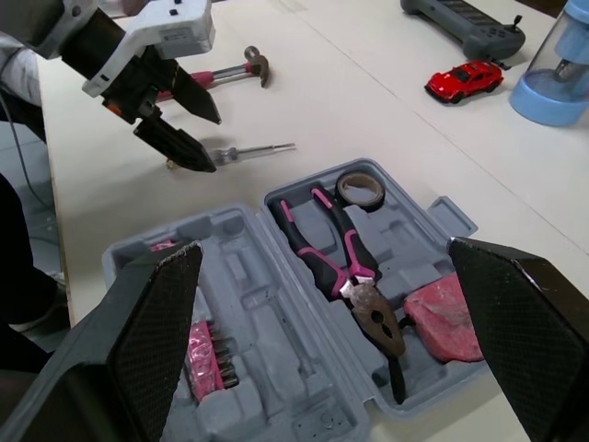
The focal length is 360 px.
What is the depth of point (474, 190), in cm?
34.4
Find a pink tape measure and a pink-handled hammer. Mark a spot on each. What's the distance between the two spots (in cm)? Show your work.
Pink tape measure: at (442, 318), depth: about 23.7 cm
Pink-handled hammer: at (222, 71), depth: about 46.1 cm
Offset in the image plane: about 32.3 cm
Depth offset = 46.1 - 23.7 = 22.4 cm
Total distance = sqrt(offset in the image plane^2 + depth offset^2) = sqrt(32.3^2 + 22.4^2) = 39.3 cm
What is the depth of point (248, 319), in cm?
25.2
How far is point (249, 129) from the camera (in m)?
0.401
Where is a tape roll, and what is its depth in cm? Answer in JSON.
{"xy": [360, 190], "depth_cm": 32.9}
